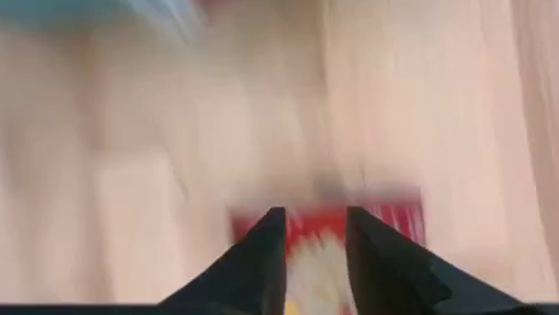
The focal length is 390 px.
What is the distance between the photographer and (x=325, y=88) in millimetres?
223

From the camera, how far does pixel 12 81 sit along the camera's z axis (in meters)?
0.226

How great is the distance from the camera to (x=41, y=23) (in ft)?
0.742

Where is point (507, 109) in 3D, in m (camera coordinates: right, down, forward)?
(0.132, -0.028, 0.223)

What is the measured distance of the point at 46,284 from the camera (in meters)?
0.223

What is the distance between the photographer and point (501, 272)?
22.1cm

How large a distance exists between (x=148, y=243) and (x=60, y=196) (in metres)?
0.058

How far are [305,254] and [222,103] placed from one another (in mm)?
98

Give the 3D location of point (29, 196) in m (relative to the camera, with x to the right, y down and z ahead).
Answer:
(-0.144, 0.022, 0.225)

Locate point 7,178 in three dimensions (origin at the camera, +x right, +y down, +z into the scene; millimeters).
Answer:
(-156, 12, 225)

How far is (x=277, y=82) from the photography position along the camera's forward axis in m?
0.224

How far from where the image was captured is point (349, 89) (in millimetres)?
223

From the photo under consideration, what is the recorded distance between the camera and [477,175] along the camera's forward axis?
8.74 inches

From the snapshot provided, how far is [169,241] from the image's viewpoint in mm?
223

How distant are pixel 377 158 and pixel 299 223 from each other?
0.058 m

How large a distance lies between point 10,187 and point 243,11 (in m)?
0.169

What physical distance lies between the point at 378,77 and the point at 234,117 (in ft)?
0.283

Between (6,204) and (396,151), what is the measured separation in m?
0.226
